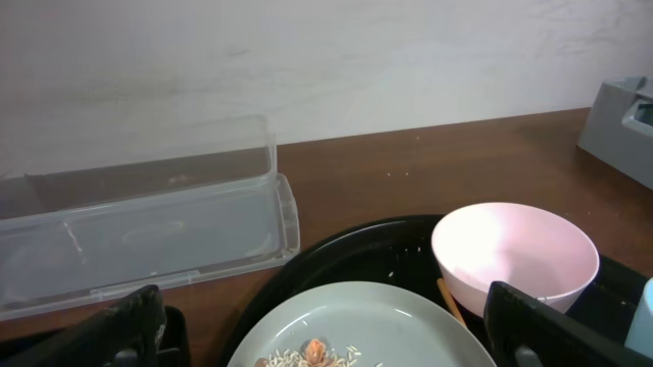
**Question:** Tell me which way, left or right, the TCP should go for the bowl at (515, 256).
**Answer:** right

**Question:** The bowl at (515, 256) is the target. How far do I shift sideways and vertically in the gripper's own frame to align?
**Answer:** right by 182 mm / down by 130 mm

